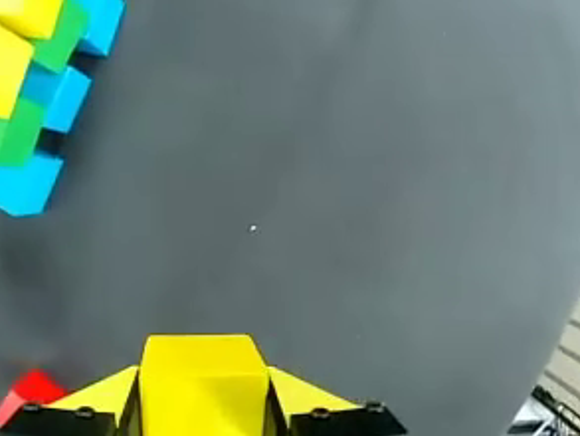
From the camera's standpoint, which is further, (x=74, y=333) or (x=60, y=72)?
(x=74, y=333)

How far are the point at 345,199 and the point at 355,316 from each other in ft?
0.195

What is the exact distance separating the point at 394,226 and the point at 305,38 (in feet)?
0.338

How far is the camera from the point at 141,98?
7.35 inches

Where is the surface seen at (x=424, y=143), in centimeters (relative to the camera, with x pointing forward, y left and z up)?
(20.7, -7.1, 3.7)

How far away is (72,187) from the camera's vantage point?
0.186 m

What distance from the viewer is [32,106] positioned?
0.464ft

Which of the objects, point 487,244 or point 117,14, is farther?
point 487,244

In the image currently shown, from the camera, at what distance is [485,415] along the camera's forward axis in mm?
229

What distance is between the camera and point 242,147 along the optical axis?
195mm

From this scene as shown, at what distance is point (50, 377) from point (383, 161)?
0.213m

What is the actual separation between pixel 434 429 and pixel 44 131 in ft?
0.919

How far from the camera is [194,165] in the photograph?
19.3 centimetres

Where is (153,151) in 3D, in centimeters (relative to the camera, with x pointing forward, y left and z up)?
(19.0, 6.5, 3.2)

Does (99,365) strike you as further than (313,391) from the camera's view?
Yes

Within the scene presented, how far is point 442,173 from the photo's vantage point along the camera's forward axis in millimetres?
209

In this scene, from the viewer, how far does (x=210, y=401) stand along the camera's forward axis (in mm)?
92
